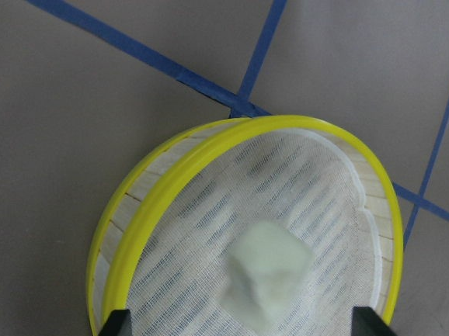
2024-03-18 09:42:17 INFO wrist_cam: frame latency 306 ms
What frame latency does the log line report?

The log line reports a frame latency of 306 ms.

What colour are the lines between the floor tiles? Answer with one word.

Blue

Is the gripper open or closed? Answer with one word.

Open

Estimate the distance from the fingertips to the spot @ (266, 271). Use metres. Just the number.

0.091

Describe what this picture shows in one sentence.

A round, yellow-rimmed container with a pale object inside sits on a grey tiled surface, seen from above between the dark tips of a gripper.

